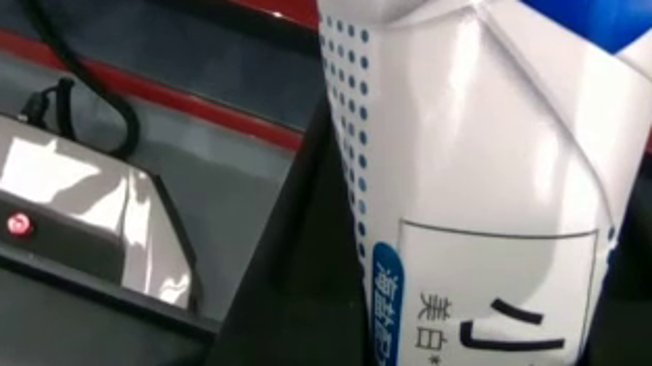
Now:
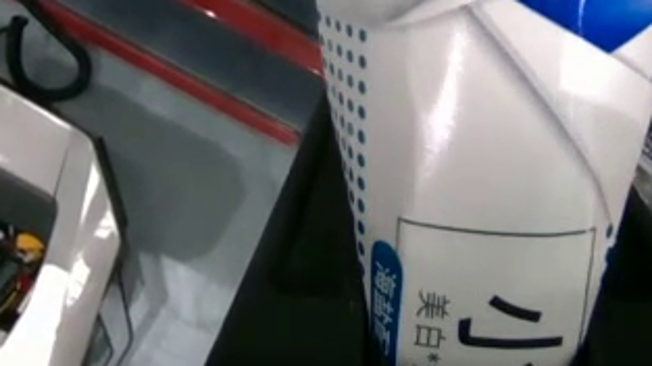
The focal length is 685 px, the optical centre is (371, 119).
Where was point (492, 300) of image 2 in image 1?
moved
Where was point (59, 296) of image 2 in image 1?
hidden
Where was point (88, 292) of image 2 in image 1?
hidden
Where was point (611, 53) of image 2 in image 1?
on the gripper
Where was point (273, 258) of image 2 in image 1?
on the gripper
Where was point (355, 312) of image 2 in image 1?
on the gripper
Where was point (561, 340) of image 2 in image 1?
on the gripper
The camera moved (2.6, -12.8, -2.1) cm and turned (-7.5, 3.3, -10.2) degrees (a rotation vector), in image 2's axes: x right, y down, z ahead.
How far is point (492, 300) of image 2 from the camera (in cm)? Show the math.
Match in image 1: it moved, so can't triangulate
Depth ≈ 7.1 cm
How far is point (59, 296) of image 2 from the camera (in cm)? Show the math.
Match in image 1: hidden, so can't triangulate
Depth ≈ 87.7 cm
